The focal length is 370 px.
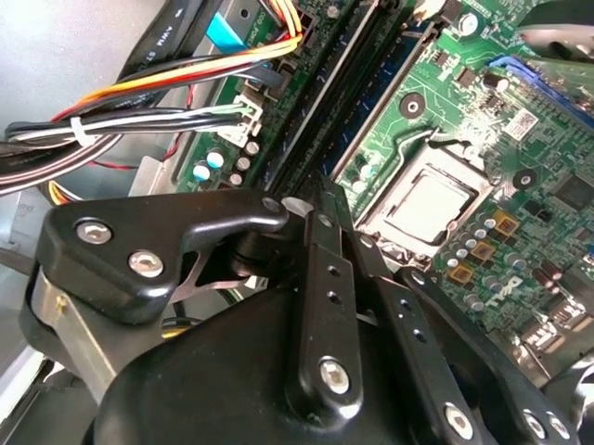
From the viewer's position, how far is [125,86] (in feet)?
0.377

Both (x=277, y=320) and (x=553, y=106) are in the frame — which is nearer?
(x=277, y=320)

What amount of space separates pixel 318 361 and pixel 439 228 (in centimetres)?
15.0

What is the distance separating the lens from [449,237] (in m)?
0.200

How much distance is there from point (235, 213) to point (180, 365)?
0.164ft

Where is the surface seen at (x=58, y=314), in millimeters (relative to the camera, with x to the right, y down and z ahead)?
(-47, 19, 72)

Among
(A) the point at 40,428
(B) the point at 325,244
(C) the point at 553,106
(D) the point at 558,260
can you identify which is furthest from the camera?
(D) the point at 558,260

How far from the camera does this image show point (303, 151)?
0.170m

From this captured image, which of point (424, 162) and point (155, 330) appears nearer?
point (155, 330)

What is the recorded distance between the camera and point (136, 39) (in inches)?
6.69

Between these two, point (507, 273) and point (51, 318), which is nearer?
point (51, 318)

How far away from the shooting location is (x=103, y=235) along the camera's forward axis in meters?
0.074

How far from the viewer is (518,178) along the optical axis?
0.619 ft

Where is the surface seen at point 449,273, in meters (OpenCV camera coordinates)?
(0.089, 0.032, 0.213)

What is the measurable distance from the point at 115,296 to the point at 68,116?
0.078 meters

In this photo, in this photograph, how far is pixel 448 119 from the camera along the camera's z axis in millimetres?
173

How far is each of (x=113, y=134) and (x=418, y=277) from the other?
0.115 metres

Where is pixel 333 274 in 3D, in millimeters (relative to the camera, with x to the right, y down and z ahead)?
(10, 15, 97)

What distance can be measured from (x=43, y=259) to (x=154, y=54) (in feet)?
0.233

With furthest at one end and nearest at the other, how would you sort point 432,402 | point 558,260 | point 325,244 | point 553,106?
point 558,260 > point 553,106 > point 325,244 > point 432,402

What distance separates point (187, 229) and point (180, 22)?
6.3 cm

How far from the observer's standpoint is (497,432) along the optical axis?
0.081 meters

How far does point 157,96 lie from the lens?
4.79 inches
